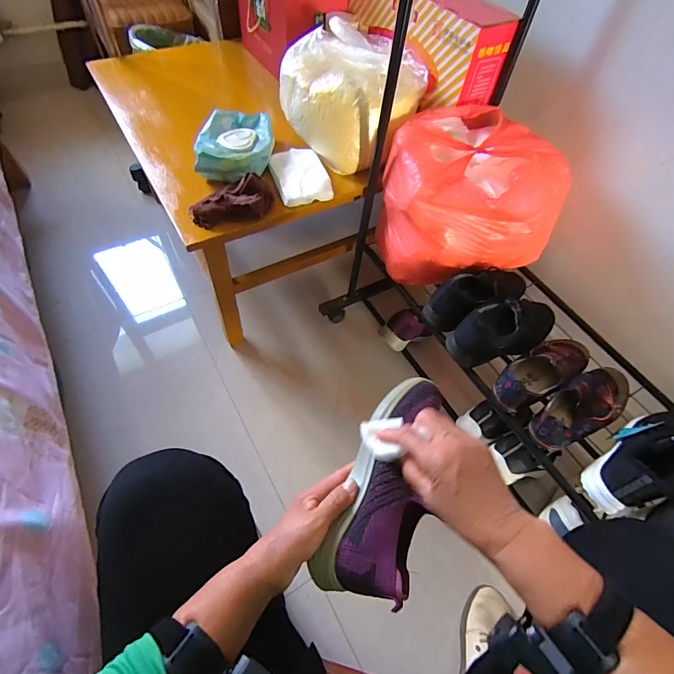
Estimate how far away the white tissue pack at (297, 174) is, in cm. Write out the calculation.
Edges: (291, 148), (309, 204)
Real size ≈ 12.1 cm
Size in the image = √((309 - 291)² + (204 - 148)²) = 59 px
Focal length ≈ 390 px
Depth = focal length × real size / size in the image = 390 × 12.1 / 59 = 80.0 cm
